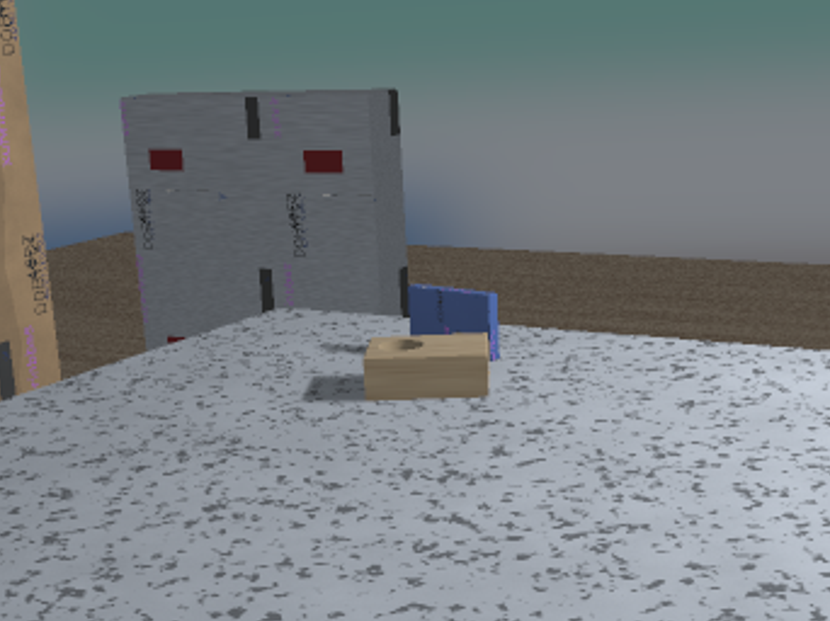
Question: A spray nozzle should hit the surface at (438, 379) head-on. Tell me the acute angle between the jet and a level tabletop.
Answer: 0 degrees.

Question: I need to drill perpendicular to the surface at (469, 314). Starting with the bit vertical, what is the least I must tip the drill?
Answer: 90 degrees.

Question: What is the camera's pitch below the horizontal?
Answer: 12 degrees.

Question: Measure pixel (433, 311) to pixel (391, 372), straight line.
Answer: 4.6 inches.

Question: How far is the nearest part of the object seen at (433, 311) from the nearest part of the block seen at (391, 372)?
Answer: 1.1 inches.

